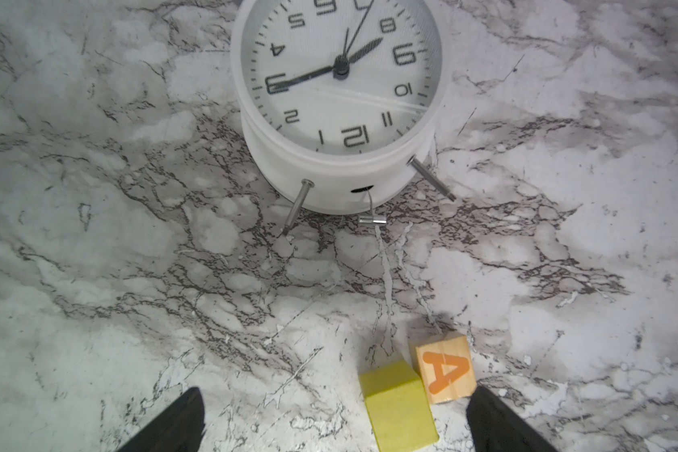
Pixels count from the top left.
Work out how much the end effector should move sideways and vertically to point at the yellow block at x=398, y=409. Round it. Right by 3 centimetres, down by 4 centimetres
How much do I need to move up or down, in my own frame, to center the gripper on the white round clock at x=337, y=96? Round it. Up by 9 centimetres
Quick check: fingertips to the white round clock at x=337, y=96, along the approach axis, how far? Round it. ~9 centimetres
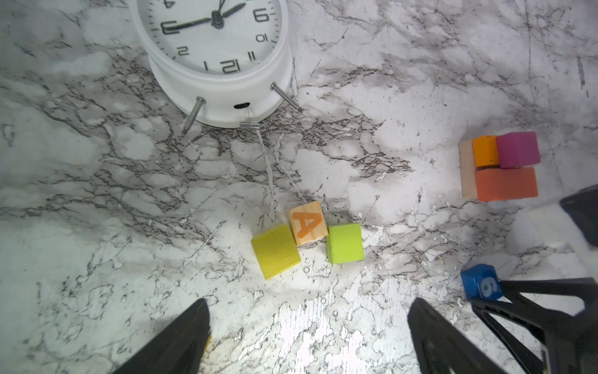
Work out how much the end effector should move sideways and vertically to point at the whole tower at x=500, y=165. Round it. Right by 20 centimetres, up by 1 centimetre
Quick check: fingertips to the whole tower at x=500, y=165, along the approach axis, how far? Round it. ~14 centimetres
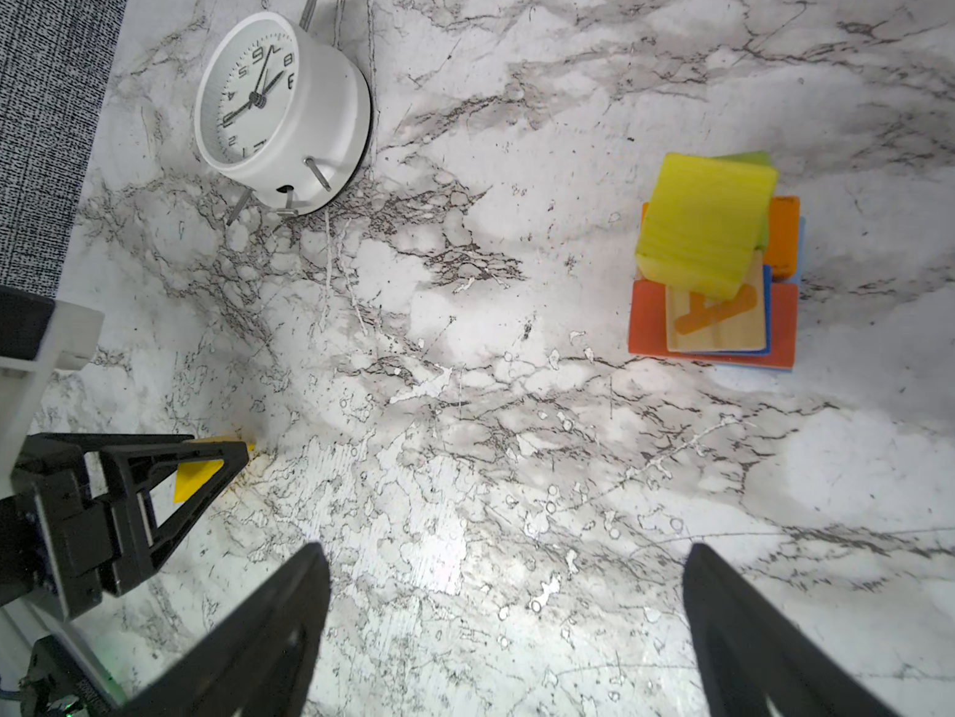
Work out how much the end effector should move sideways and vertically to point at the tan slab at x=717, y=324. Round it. Right by 7 centimetres, up by 3 centimetres
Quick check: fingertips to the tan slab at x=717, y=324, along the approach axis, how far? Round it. ~6 centimetres
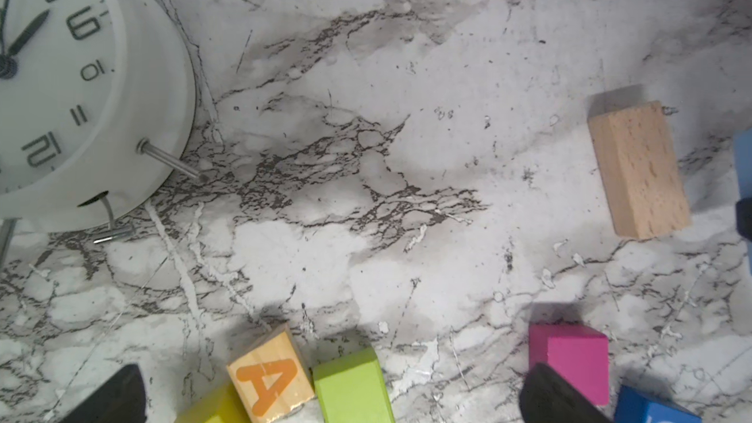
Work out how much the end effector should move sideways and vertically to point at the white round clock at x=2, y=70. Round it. Left by 12 centimetres, up by 5 centimetres
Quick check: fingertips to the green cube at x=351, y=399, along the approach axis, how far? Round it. ~5 centimetres
